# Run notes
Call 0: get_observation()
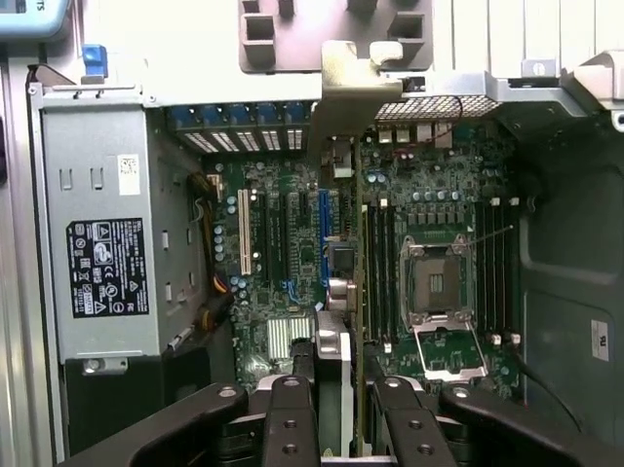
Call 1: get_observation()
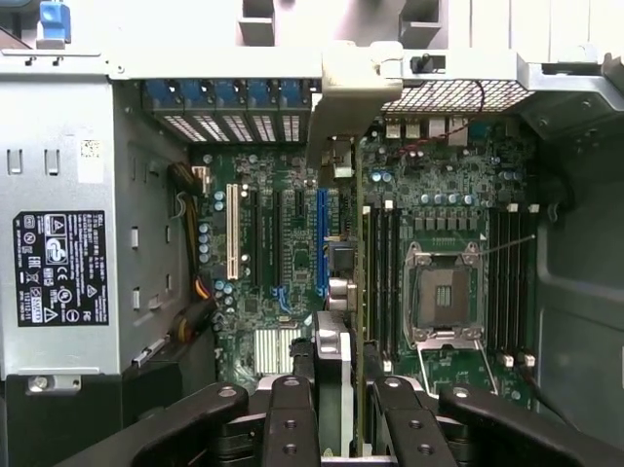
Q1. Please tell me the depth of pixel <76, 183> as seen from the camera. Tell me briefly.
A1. Estimated at 0.209 m.

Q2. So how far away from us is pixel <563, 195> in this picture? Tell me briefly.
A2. Its depth is about 0.331 m.

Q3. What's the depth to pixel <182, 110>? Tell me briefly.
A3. Estimated at 0.247 m.

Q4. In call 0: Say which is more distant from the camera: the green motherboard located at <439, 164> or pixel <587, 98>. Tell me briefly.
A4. The green motherboard located at <439, 164> is farther.

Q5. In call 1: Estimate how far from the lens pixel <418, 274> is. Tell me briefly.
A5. Approximately 0.362 m.

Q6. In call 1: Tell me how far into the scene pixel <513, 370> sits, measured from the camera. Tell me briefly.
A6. 0.369 m from the camera.

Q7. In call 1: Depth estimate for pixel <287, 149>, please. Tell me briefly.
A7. 0.357 m or so.

